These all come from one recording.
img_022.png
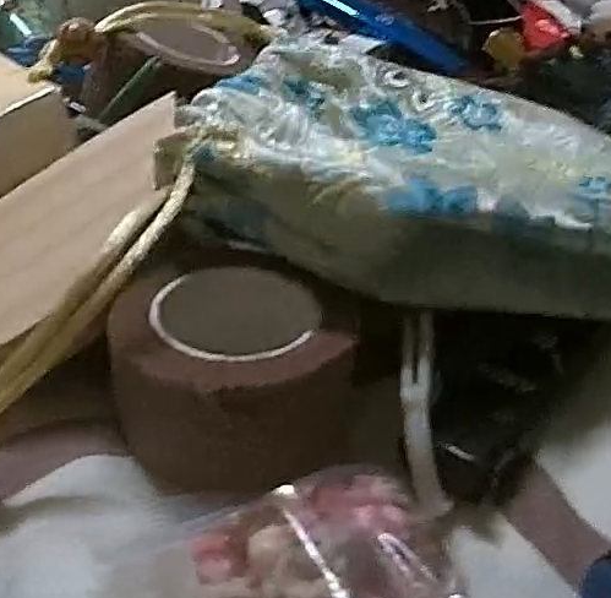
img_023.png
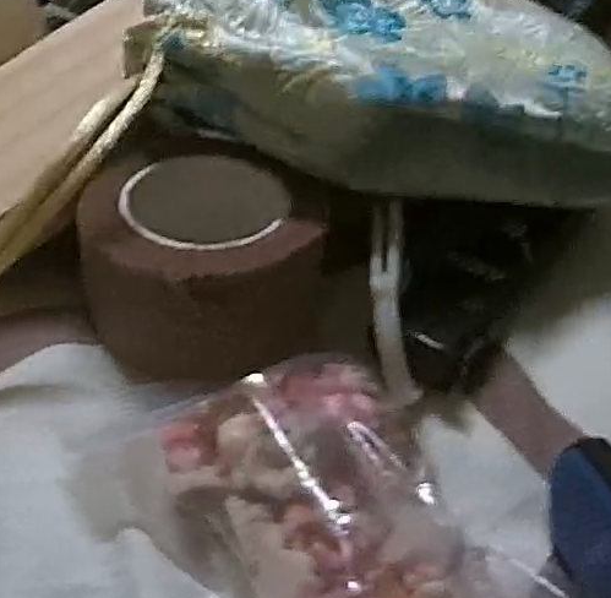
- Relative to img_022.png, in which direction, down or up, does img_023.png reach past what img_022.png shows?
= down
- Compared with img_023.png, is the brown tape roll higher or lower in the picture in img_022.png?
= lower
